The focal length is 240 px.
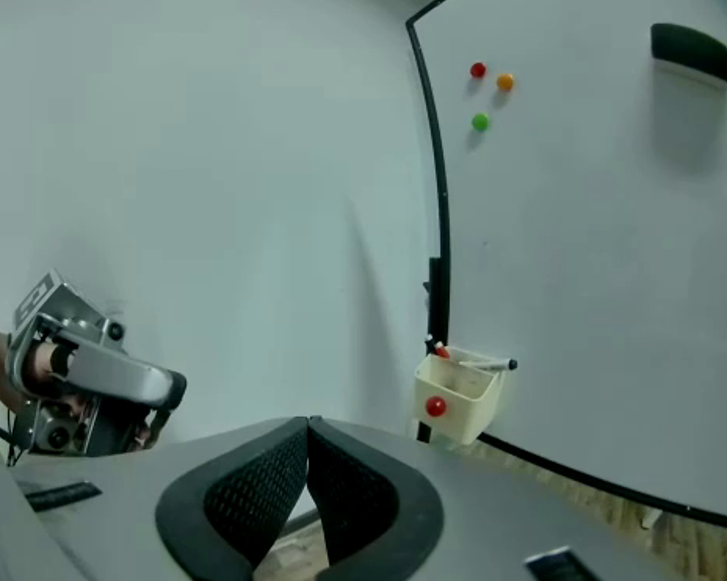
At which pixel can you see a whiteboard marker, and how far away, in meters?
(489, 364), 0.342 meters

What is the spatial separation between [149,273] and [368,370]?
82.9 cm

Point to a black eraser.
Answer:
[690, 49]

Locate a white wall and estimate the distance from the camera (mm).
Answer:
[202, 179], 494 mm

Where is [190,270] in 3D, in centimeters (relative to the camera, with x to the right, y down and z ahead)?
(-43.0, -5.5, 49.3)

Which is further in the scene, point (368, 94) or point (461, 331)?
point (368, 94)

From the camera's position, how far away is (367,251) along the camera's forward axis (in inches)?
34.80

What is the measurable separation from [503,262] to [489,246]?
33 mm

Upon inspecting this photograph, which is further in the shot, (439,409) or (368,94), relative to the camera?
(368,94)

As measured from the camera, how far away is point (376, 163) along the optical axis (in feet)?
2.945

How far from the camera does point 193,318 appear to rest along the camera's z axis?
503 mm

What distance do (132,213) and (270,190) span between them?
0.379m

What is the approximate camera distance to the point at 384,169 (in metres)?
0.927

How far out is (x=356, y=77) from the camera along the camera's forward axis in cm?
81.3

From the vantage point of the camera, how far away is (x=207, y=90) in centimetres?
46.3

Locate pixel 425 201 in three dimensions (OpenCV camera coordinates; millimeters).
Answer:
(305, -426, 1118)

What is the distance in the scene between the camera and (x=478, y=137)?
1.152ft

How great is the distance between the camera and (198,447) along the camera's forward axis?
0.189 ft

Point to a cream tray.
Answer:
(456, 392)

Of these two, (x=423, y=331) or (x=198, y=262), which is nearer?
(x=198, y=262)

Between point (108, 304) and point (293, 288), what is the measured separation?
0.508 meters
